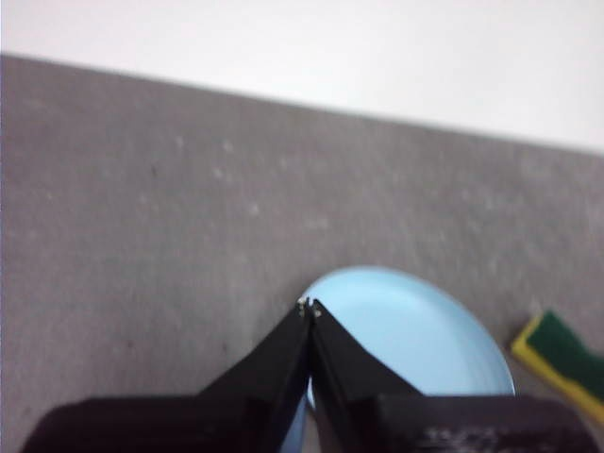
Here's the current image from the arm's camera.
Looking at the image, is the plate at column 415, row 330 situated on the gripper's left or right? right
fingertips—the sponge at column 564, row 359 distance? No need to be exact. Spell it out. seventeen inches
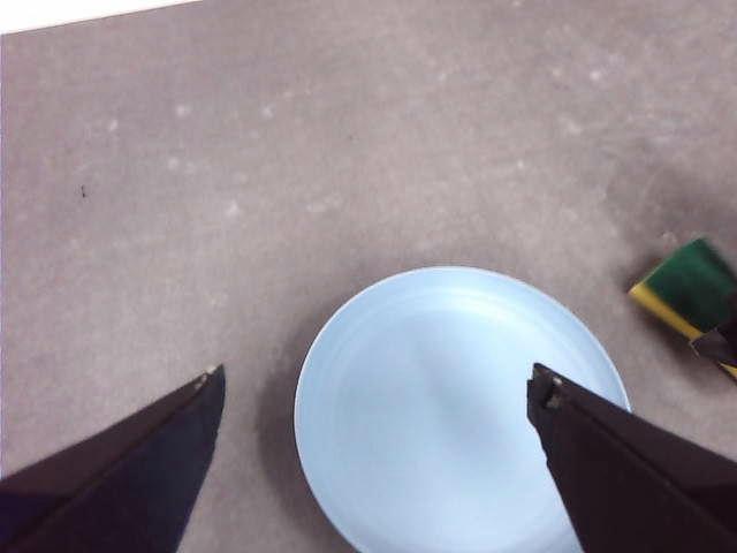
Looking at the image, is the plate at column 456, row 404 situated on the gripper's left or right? right
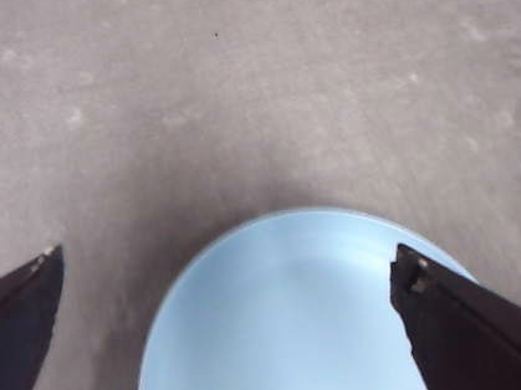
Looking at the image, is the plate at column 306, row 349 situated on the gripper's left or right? right
